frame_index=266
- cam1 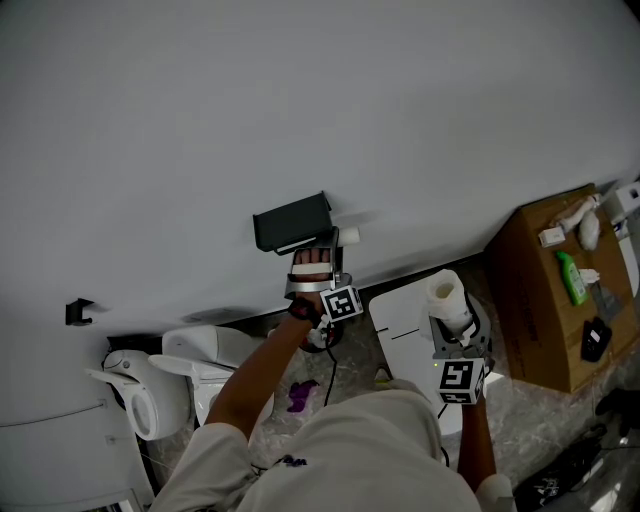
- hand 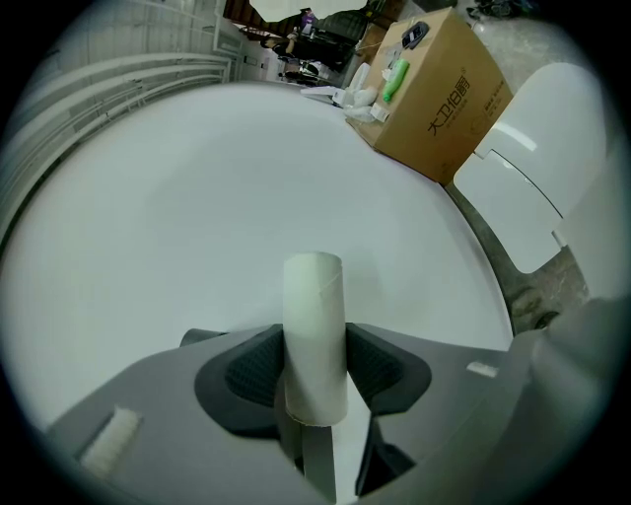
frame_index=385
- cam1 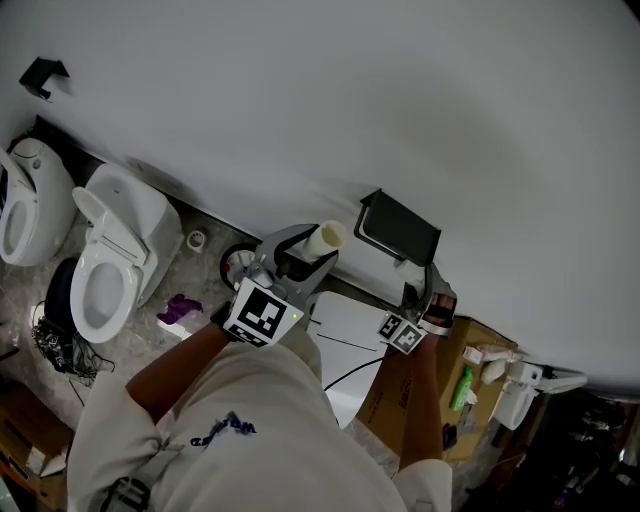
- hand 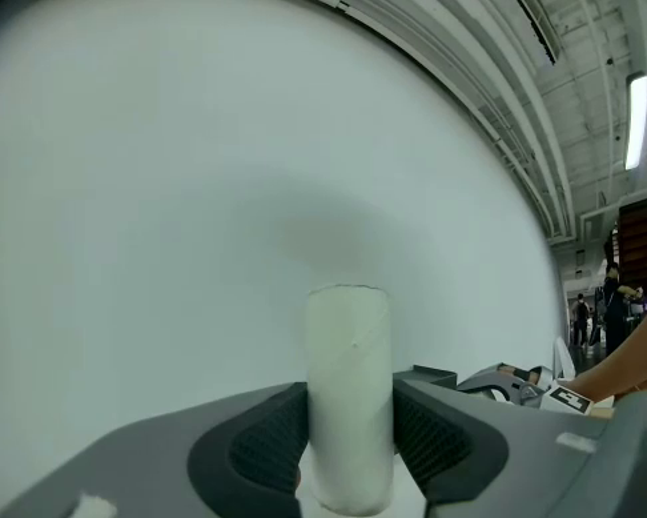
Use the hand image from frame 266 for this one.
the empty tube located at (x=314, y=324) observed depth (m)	0.087
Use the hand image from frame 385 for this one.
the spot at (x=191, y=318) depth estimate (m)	0.212
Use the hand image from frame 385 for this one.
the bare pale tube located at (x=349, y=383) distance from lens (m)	0.088
